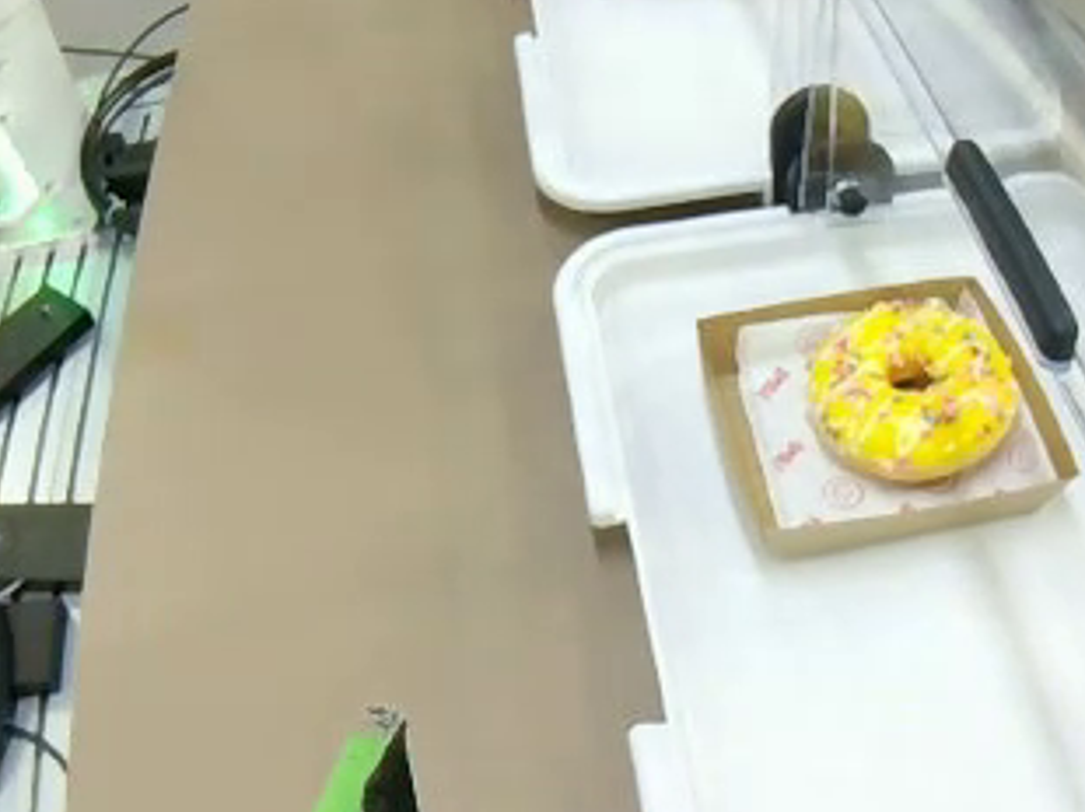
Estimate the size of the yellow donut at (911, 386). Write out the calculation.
Physical size ≈ 9.4 cm
Opposite edges: (810, 390), (1016, 390)
Size in pixels = 1016 - 810 = 206 px
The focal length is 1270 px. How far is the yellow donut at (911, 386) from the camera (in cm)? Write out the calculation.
Depth = focal length * physical size / size in pixels = 1270 * 9.4 / 206 = 58.0 cm
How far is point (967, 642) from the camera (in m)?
0.501
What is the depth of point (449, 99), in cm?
77.8
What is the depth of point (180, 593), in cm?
54.0
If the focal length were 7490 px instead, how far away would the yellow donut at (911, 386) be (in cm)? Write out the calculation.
Depth = focal length * physical size / size in pixels = 7490 * 9.4 / 206 = 341.8 cm
